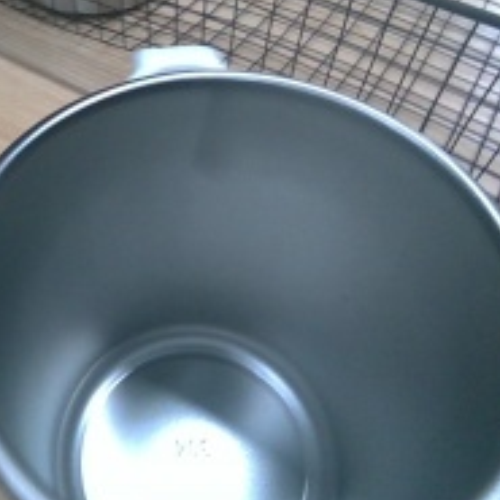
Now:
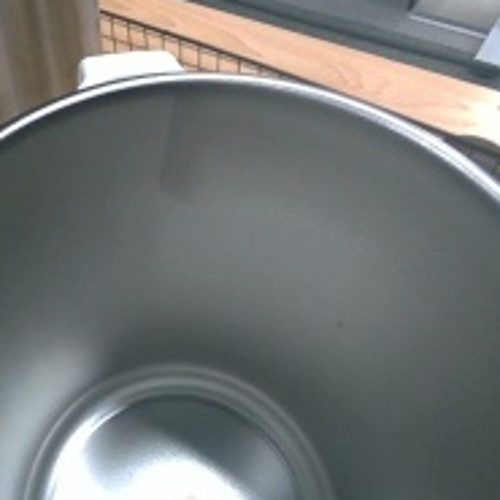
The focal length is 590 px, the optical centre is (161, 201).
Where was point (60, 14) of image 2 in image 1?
out of view
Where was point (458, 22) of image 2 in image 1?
out of view
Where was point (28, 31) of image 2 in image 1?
out of view
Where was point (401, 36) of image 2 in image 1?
out of view
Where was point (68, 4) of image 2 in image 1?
out of view
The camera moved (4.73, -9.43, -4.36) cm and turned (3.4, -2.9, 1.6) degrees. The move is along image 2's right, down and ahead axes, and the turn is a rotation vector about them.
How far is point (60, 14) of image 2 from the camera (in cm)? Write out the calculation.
Match in image 1: out of view, so can't triangulate
Depth ≈ 26.3 cm
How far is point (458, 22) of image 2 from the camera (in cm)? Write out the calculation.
Match in image 1: out of view, so can't triangulate
Depth ≈ 172.4 cm
